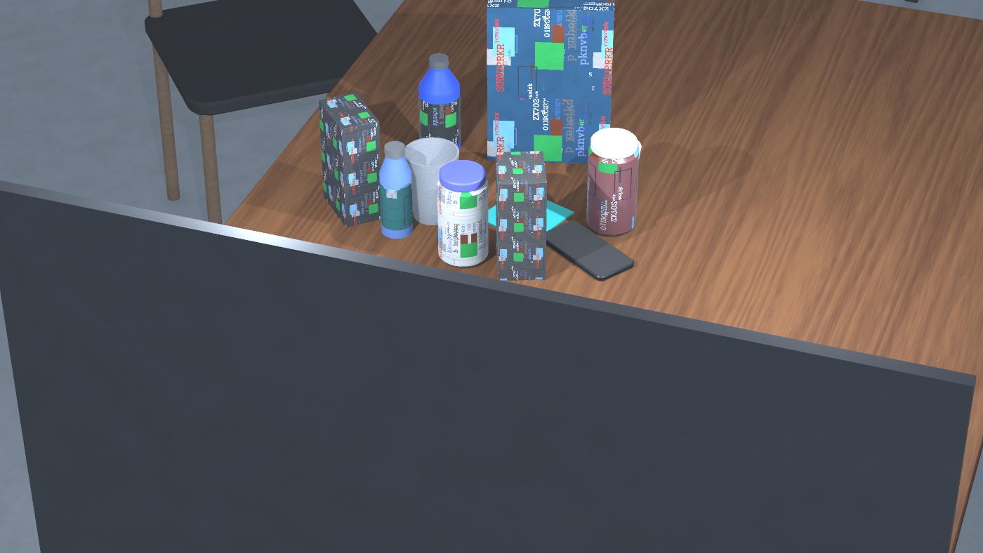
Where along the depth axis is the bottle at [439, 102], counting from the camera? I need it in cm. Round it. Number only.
352
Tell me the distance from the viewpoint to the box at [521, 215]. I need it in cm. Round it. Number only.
323
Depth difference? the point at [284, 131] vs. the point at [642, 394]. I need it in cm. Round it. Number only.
269
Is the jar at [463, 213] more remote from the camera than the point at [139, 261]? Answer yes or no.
Yes
